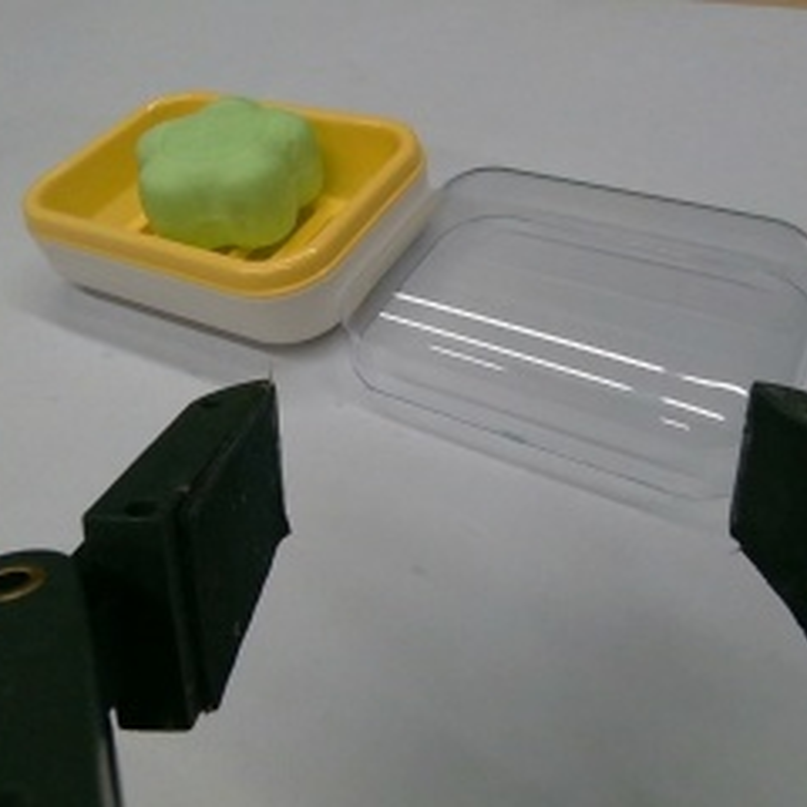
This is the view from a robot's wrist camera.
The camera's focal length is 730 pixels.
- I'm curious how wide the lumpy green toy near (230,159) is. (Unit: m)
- 0.060 meters
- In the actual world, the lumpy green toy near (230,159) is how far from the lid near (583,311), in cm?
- That's roughly 12.5 centimeters.
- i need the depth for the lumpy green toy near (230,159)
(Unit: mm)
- It's 239 millimeters away.
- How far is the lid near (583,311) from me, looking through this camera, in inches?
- The camera is 9.3 inches from the lid near (583,311).
